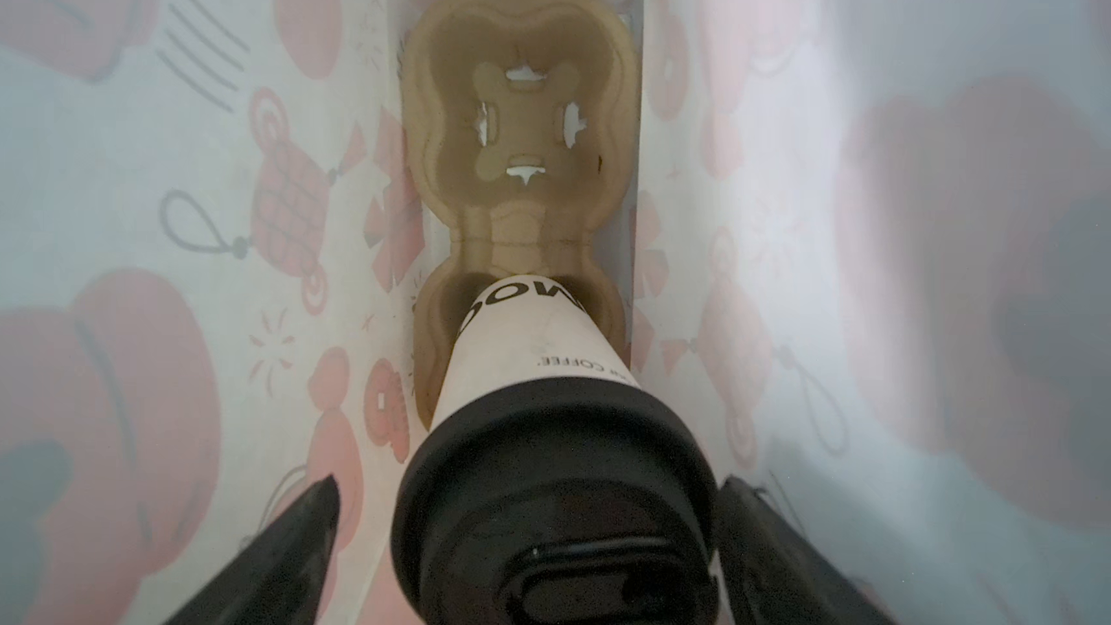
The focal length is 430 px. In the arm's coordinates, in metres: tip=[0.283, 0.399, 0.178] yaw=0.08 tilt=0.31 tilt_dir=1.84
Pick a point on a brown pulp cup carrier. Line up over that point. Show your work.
Brown pulp cup carrier: pixel (521, 63)
Where the gripper would land: (519, 502)
Error right in the image ≈ -0.008 m
Error up in the image ≈ 0.116 m
Image right, in the arm's axes = (cos(yaw), sin(yaw)) = (cos(0.08), sin(0.08)) = (0.997, 0.080)
Image up, in the arm's axes = (-sin(yaw), cos(yaw)) = (-0.080, 0.997)
Move = error right × image right + error up × image up = -0.008 × (0.997, 0.080) + 0.116 × (-0.080, 0.997) = (-0.017, 0.115) m
New position = tip + move = (0.283, 0.399) + (-0.017, 0.115) = (0.266, 0.514) m
Distance to move = √((-0.017)² + 0.115²) = 0.116 m
Lined up already (within 0.02 m)? 0.116 ≥ 0.02, so no
